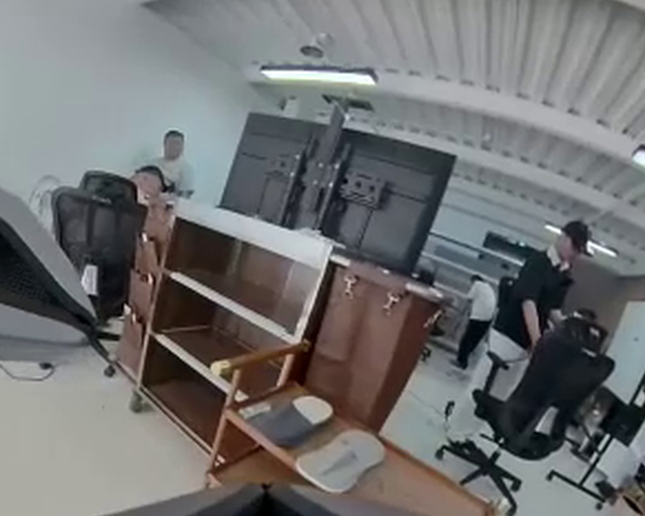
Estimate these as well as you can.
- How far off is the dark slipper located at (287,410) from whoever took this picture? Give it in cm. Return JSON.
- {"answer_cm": 79.8}
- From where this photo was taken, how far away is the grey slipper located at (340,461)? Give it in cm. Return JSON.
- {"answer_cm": 66.1}
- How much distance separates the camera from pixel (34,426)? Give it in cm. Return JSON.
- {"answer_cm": 102.1}
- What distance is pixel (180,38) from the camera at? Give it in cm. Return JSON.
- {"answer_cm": 292.4}
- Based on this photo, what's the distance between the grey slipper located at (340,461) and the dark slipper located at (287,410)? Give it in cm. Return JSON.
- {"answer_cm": 20.1}
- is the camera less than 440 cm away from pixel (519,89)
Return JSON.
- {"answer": true}
